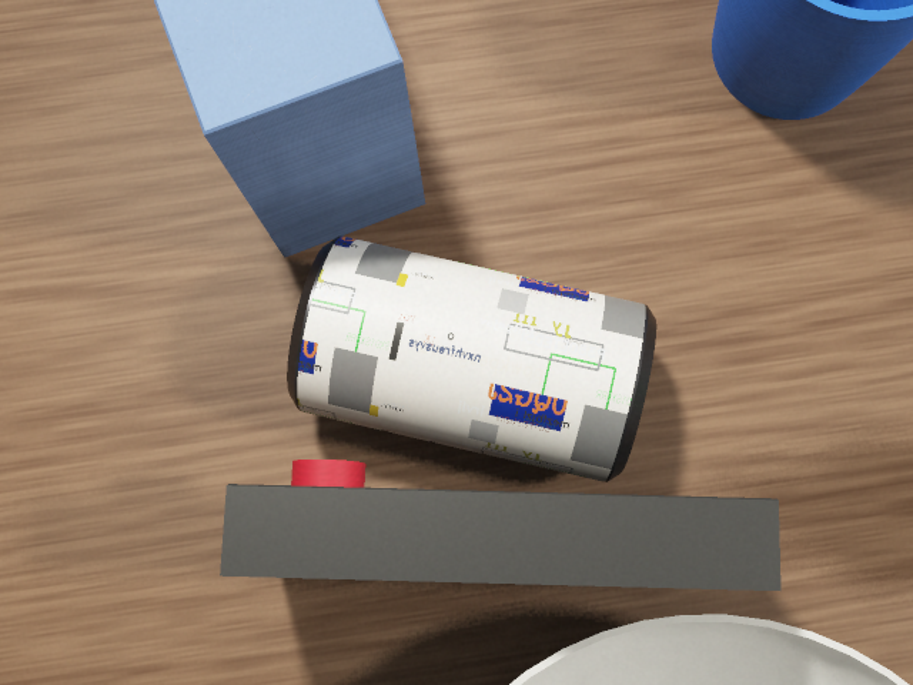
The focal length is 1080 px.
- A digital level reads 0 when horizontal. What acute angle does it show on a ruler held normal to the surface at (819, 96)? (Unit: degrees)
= 6
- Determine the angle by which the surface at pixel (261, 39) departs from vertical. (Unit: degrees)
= 90
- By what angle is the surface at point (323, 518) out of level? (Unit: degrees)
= 0
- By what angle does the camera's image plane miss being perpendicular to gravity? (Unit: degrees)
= 11
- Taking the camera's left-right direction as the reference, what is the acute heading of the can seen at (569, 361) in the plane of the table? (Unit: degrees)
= 13
